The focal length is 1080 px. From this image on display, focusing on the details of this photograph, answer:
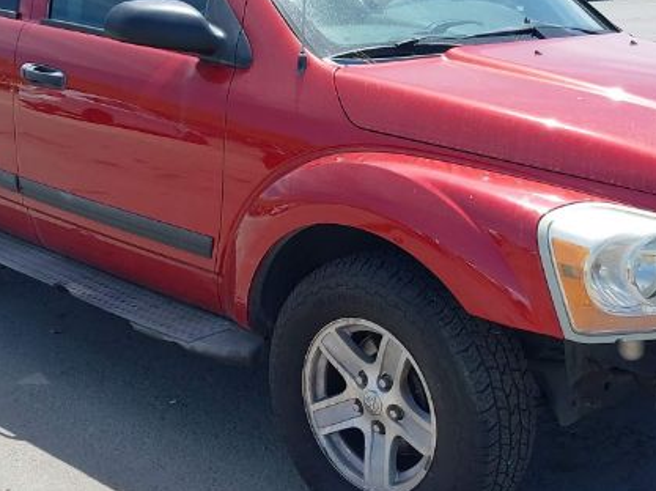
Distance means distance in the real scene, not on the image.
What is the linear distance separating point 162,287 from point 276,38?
1076 mm

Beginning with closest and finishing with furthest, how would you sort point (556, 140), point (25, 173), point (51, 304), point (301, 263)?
1. point (556, 140)
2. point (301, 263)
3. point (25, 173)
4. point (51, 304)

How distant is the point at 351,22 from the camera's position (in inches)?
139

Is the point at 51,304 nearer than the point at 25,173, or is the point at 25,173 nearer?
the point at 25,173

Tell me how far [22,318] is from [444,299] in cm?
283

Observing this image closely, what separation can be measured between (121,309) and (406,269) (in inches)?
50.4

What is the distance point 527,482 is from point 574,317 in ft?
3.83

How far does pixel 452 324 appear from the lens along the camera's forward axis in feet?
9.55

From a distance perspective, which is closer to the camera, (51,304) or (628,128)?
(628,128)

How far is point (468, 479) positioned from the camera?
116 inches

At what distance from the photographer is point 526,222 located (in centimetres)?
271

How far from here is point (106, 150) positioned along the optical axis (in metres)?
3.94

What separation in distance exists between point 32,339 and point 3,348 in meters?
0.15

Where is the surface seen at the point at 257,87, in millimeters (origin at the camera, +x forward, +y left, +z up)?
(3401, 223, 498)

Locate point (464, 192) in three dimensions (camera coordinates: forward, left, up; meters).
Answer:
(2.85, -0.36, 0.14)

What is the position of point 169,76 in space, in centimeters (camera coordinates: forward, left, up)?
(367, 54, 57)

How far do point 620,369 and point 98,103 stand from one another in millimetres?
2105

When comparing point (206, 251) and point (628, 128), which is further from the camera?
point (206, 251)

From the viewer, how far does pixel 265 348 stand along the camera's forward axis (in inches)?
142

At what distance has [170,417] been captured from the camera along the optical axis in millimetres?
4146

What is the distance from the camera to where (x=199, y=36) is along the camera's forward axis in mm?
3387

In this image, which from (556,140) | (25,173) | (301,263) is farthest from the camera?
(25,173)

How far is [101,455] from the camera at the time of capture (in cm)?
385
